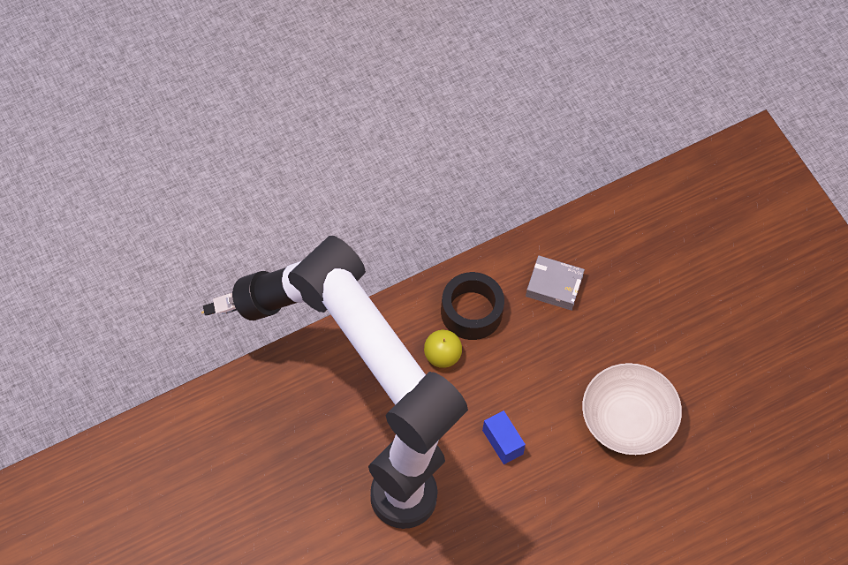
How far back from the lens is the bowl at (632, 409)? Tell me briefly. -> Its depth is about 379 cm.
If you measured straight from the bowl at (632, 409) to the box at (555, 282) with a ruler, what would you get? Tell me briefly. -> It's about 26 cm.
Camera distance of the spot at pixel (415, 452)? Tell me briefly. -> About 341 cm from the camera.
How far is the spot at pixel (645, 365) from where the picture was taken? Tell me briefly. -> The spot at pixel (645, 365) sits about 378 cm away.
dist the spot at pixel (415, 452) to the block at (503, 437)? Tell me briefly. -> About 34 cm, straight-line.
